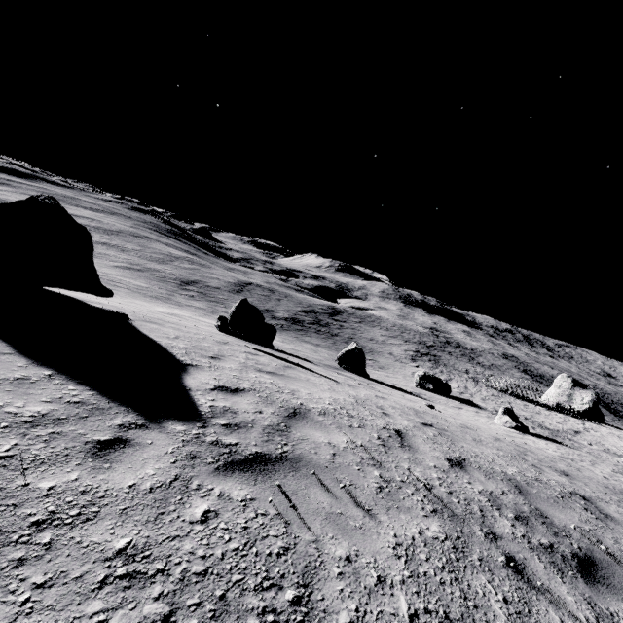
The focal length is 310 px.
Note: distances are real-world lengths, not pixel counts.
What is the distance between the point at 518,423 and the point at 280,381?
1799 cm

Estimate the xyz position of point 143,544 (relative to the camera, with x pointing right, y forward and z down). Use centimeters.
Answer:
(-105, 195, 146)

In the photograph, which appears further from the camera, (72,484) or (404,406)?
(404,406)

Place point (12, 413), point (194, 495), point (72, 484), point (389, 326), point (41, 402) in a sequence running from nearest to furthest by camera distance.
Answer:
point (72, 484), point (194, 495), point (12, 413), point (41, 402), point (389, 326)

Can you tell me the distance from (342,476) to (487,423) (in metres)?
16.9

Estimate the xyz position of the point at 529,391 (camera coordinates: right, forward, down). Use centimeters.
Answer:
(3385, 4847, 1250)

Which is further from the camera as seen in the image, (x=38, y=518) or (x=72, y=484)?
(x=72, y=484)

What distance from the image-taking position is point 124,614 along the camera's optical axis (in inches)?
61.1

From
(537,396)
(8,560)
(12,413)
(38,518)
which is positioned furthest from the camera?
(537,396)

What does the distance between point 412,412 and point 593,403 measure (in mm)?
44666

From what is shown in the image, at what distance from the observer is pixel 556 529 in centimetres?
439

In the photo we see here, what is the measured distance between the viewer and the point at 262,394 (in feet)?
17.5

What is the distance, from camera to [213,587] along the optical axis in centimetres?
185

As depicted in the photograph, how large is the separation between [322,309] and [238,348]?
172 feet

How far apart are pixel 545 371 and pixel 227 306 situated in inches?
3251

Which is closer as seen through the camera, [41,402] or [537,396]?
[41,402]

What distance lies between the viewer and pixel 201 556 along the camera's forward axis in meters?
2.00

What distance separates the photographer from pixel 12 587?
4.93ft

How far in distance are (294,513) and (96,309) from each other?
7.83 m

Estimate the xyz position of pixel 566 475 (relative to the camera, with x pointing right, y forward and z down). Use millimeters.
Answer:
(6589, 8062, 4245)

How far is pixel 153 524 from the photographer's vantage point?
211 centimetres

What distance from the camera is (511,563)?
10.00 feet

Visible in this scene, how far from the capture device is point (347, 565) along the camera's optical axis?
2.38 m
